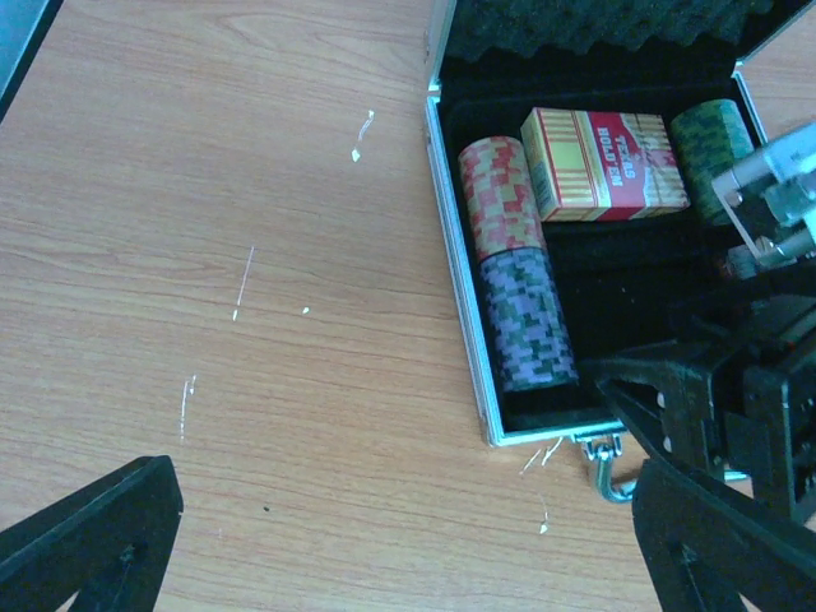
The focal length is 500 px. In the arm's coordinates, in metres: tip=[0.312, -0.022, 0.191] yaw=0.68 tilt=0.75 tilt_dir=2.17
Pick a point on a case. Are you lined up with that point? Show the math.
Case: at (621, 270)
Where the gripper would land if lowered straight down: (380, 477)
Offset right in the picture ≈ 0.146 m
Offset up in the picture ≈ 0.120 m
Picture right, in the arm's axes = (cos(yaw), sin(yaw)) = (cos(0.68), sin(0.68)) = (0.778, 0.629)
Picture up, in the arm's axes = (-sin(yaw), cos(yaw)) = (-0.629, 0.778)
Move = offset right * picture right + offset up * picture up = 0.146 * (0.778, 0.629) + 0.120 * (-0.629, 0.778) = (0.038, 0.185) m
Goal = tip + move = (0.312, -0.022) + (0.038, 0.185) = (0.350, 0.163) m
Distance to move = sqrt(0.038^2 + 0.185^2) = 0.189 m
Lined up (within 0.02 m)? 0.189 >= 0.02, so no
